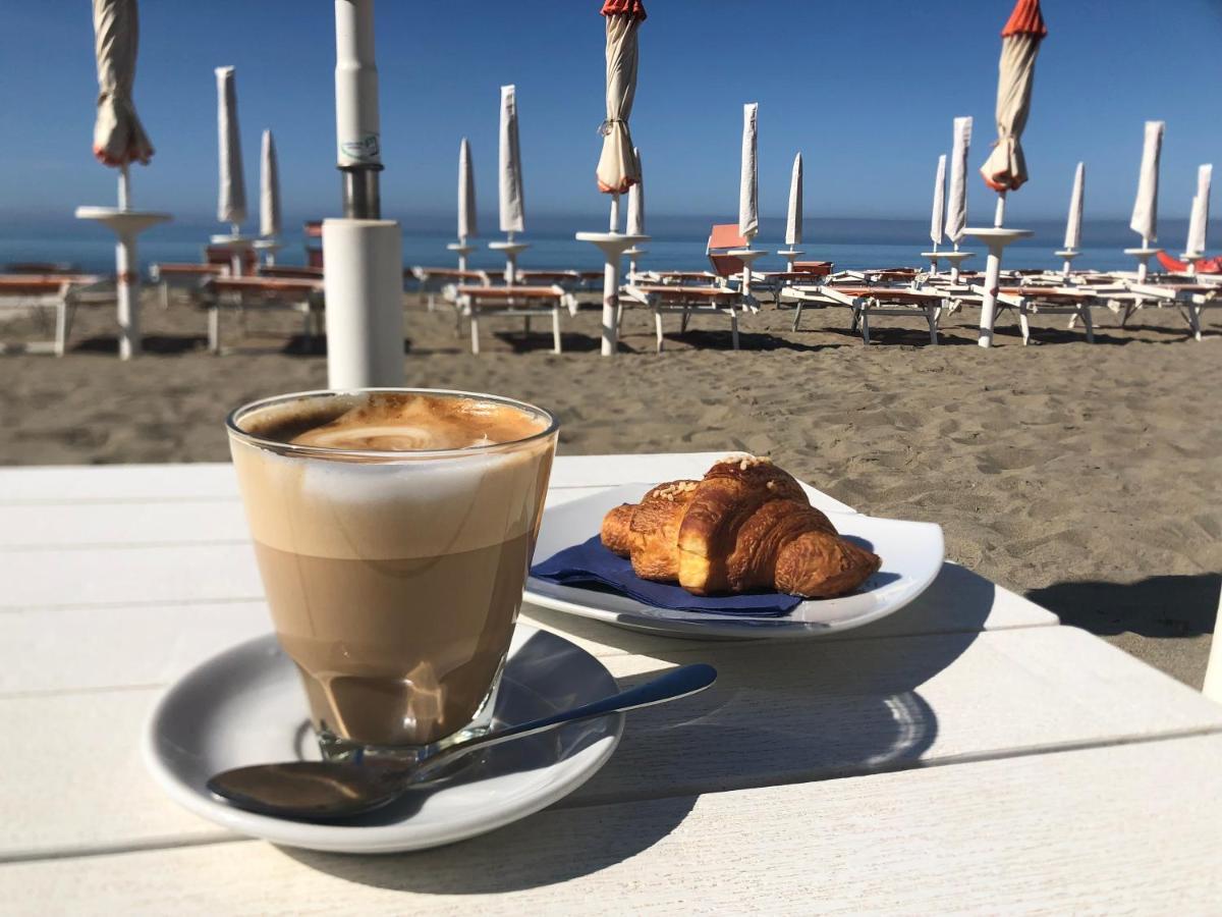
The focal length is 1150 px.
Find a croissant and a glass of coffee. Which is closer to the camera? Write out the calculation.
Croissant: at (735, 534), depth ≈ 45.1 cm
Glass of coffee: at (392, 550), depth ≈ 30.3 cm
Compare the depths: 30.3 < 45.1
Answer: glass of coffee
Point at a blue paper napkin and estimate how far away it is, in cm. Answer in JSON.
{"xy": [648, 592], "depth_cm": 44.5}
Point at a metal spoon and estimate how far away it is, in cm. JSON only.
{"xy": [395, 778], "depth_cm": 29.0}
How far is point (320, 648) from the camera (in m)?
0.317
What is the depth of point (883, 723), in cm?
36.2
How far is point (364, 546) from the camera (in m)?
0.303
